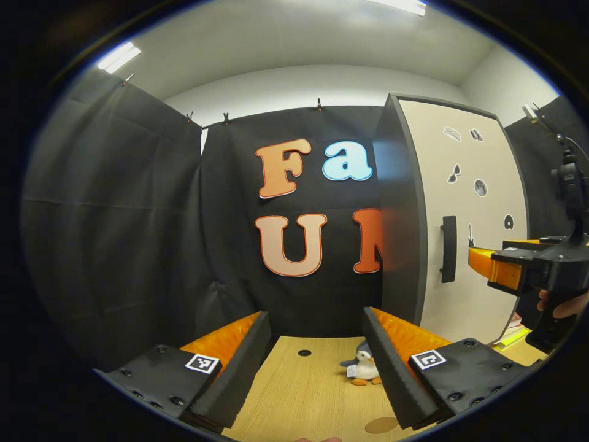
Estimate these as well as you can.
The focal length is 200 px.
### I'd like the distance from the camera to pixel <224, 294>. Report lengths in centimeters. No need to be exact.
From where the picture was taken, pixel <224, 294> is about 92 cm away.

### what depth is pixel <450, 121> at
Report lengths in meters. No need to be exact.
From the lens, pixel <450, 121> is about 0.31 m away.

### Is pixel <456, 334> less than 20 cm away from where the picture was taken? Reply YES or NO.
NO

